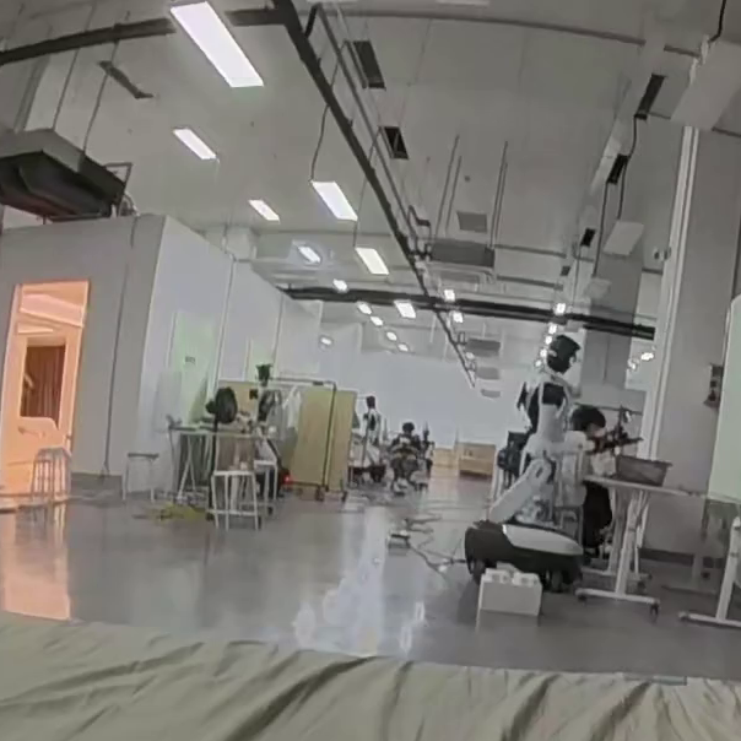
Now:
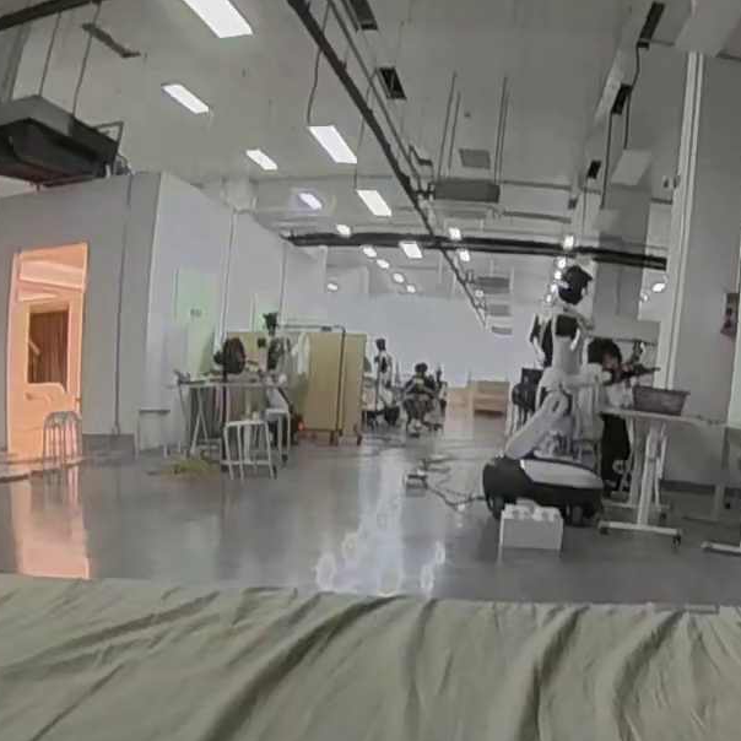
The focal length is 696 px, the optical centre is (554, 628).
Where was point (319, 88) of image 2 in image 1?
[324, 144]
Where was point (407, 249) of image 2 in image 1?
[402, 308]
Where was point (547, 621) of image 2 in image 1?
[519, 687]
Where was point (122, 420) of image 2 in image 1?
[111, 460]
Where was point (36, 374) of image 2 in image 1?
[29, 408]
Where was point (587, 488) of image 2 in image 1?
[567, 555]
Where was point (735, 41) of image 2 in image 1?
[730, 115]
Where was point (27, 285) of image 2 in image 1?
[27, 318]
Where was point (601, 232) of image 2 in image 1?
[592, 300]
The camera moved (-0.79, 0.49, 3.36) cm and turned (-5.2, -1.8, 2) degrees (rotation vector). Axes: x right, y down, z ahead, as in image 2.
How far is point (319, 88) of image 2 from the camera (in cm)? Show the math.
Match in image 1: (324, 144)
Lens distortion: too large to triangulate
Estimated depth ≈ 539.4 cm
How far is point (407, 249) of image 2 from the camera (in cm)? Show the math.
Match in image 1: (402, 308)
Lens distortion: too large to triangulate
Estimated depth ≈ 654.0 cm
